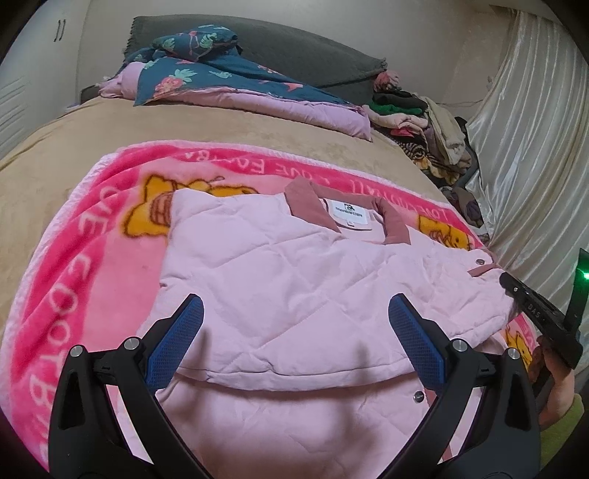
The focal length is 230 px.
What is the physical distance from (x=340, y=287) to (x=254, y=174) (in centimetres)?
31.9

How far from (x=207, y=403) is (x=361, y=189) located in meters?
0.514

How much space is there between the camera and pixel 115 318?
0.162 metres

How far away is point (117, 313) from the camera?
167 mm

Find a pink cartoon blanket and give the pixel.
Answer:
[74,258]

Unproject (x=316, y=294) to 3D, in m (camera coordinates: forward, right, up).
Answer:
(0.184, 0.018, -0.049)

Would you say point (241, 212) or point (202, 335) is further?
point (241, 212)

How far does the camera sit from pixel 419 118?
4.400 feet

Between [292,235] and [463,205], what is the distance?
165.4 centimetres

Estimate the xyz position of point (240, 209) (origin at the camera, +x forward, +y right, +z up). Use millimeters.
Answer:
(230, -56, 26)

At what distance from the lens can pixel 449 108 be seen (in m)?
1.634

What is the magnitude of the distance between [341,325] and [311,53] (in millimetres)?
1895

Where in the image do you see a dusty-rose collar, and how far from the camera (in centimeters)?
(306, 203), 33.9 centimeters

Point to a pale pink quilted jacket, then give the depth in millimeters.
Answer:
(295, 280), 188 millimeters

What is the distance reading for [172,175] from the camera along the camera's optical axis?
353 millimetres

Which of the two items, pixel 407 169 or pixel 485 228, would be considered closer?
pixel 407 169

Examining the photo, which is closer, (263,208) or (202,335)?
(202,335)

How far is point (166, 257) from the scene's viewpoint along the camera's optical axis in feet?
0.566

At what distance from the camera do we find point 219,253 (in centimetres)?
18.5

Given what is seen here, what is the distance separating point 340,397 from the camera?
158 mm
